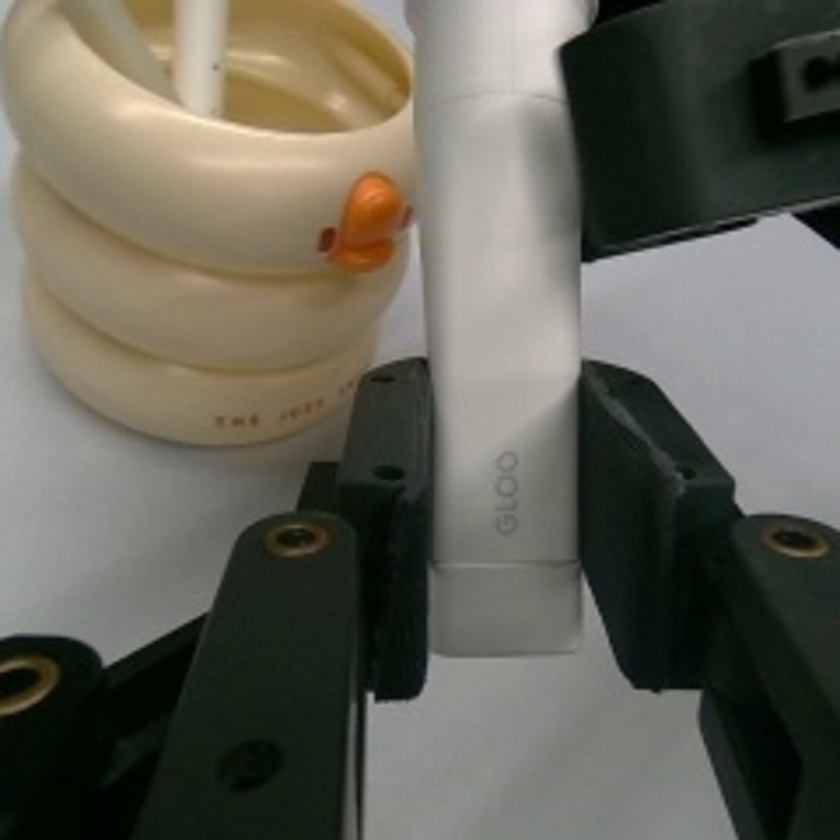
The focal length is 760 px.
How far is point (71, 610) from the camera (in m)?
0.179
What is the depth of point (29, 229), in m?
0.176
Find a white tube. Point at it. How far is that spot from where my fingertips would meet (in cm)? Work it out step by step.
Where the fingertips would meet: at (515, 433), depth ≈ 11.2 cm
White tube: at (495, 166), depth ≈ 8.9 cm
Forward = object depth - fingertip depth = 8.9 - 11.2 = -2.3 cm
Right of the fingertips ≈ -0.4 cm
Down from the fingertips ≈ -3.2 cm
Distance = sqrt(forward^2 + right^2 + down^2) = sqrt((-2.3)^2 + (-0.4)^2 + (-3.2)^2) = 4.0 cm
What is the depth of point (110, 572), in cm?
18.7
